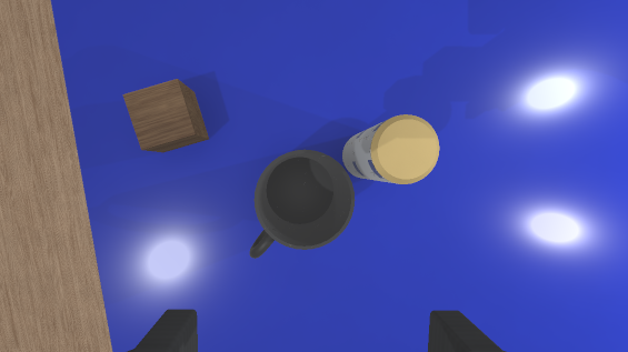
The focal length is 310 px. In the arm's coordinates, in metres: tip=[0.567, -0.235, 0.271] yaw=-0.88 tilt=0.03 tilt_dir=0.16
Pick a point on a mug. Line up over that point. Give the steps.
Mug: at (302, 201)
Going straight down, the gripper lands at: (294, 208)
Offset right in the picture ≈ 0.011 m
Offset up in the picture ≈ 0.008 m
Picture right, in the arm's axes = (cos(yaw), sin(yaw)) = (cos(-0.88), sin(-0.88)) = (0.637, -0.771)
Picture up, in the arm's axes = (-sin(yaw), cos(yaw)) = (0.771, 0.637)
Move = offset right × picture right + offset up × picture up = 0.011 × (0.637, -0.771) + 0.008 × (0.771, 0.637) = (0.013, -0.003) m
Target = tip + move = (0.567, -0.235) + (0.013, -0.003) = (0.580, -0.238) m
Length of the move = √(0.013² + (-0.003)²) = 0.013 m
Lined up to begin with (within 0.02 m)? 0.013 < 0.02, so yes
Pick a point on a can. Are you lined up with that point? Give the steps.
Can: at (394, 151)
Going straight down, the gripper lands at: (294, 208)
Offset right in the picture ≈ 0.072 m
Offset up in the picture ≈ 0.061 m
Picture right, in the arm's axes = (cos(yaw), sin(yaw)) = (cos(-0.88), sin(-0.88)) = (0.637, -0.771)
Picture up, in the arm's axes = (-sin(yaw), cos(yaw)) = (0.771, 0.637)
Move = offset right × picture right + offset up × picture up = 0.072 × (0.637, -0.771) + 0.061 × (0.771, 0.637) = (0.093, -0.017) m
Target = tip + move = (0.567, -0.235) + (0.093, -0.017) = (0.660, -0.252) m
Length of the move = √(0.093² + (-0.017)²) = 0.095 m
Lined up (within 0.02 m)? 0.095 ≥ 0.02, so no
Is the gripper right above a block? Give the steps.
Block: at (166, 117)
Going straight down, the gripper lands at: (294, 208)
Offset right in the picture ≈ -0.127 m
Offset up in the picture ≈ 0.096 m
Picture right, in the arm's axes = (cos(yaw), sin(yaw)) = (cos(-0.88), sin(-0.88)) = (0.637, -0.771)
Picture up, in the arm's axes = (-sin(yaw), cos(yaw)) = (0.771, 0.637)
Move = offset right × picture right + offset up × picture up = -0.127 × (0.637, -0.771) + 0.096 × (0.771, 0.637) = (-0.007, 0.159) m
Target = tip + move = (0.567, -0.235) + (-0.007, 0.159) = (0.560, -0.076) m
Length of the move = √((-0.007)² + 0.159²) = 0.159 m
Lined up (within 0.02 m)? 0.159 ≥ 0.02, so no
